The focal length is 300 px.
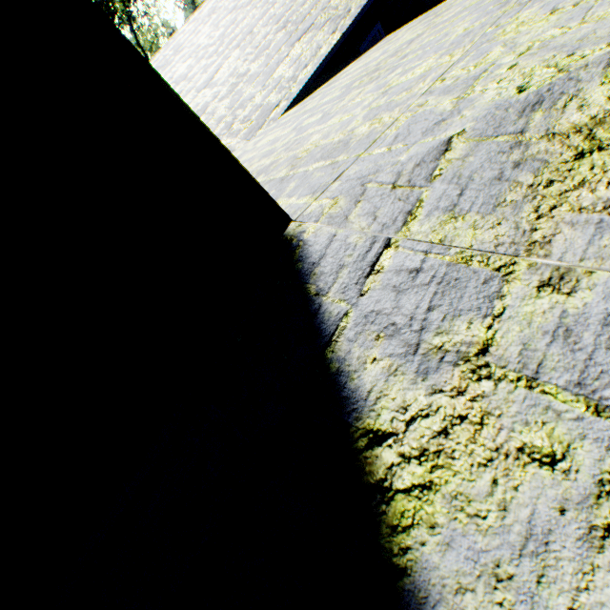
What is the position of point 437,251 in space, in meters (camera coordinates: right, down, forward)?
(0.41, -0.17, 0.95)

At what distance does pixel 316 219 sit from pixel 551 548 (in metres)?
1.18

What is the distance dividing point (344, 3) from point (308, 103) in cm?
325

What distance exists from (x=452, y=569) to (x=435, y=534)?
58 millimetres

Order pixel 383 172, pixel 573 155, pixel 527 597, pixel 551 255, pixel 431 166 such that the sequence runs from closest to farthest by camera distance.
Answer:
pixel 527 597 < pixel 551 255 < pixel 573 155 < pixel 431 166 < pixel 383 172

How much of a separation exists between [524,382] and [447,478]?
0.90ft

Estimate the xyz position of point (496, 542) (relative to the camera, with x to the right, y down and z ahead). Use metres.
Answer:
(0.37, 0.45, 0.58)

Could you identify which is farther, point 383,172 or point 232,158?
point 383,172

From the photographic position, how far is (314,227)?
1294 mm

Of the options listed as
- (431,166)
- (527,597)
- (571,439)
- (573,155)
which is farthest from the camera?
(431,166)

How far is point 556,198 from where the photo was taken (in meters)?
0.86

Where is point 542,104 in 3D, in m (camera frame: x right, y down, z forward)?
(0.81, -0.68, 1.04)

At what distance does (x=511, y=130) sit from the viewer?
1047 mm

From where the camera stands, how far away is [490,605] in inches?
21.6

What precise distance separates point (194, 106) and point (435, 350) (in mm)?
7601

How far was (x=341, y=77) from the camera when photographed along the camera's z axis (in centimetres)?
447

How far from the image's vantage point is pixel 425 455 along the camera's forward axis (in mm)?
707

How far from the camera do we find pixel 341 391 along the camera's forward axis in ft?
2.89

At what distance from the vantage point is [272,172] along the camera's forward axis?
2.35 m

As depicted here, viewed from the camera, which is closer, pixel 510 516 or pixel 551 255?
pixel 510 516

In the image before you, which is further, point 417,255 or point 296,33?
point 296,33

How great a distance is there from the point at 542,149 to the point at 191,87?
8.35m

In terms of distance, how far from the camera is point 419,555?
2.06 ft
